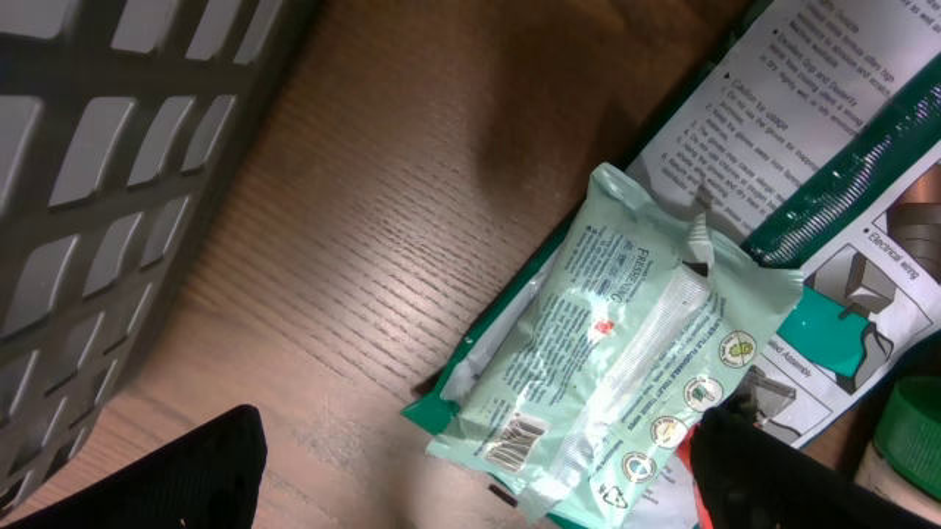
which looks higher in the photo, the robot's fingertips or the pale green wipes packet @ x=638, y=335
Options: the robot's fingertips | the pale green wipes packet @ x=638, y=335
the pale green wipes packet @ x=638, y=335
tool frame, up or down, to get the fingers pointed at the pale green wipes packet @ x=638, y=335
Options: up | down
down
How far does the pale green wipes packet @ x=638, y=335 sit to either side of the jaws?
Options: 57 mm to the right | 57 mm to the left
57 mm to the right
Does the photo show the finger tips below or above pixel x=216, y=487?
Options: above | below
above
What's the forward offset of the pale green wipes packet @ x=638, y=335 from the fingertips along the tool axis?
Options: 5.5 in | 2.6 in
2.6 in
